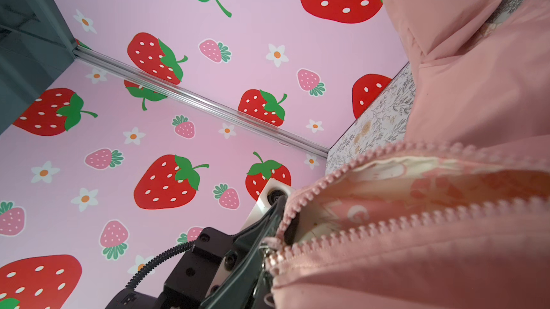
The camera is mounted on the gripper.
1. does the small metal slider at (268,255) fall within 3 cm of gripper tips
yes
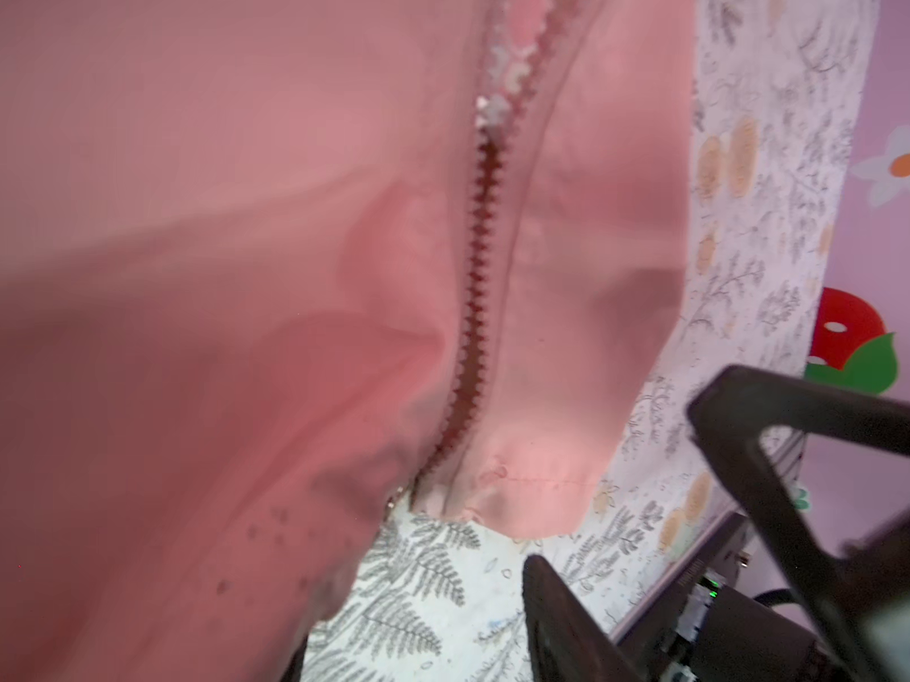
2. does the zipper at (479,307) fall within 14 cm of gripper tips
yes
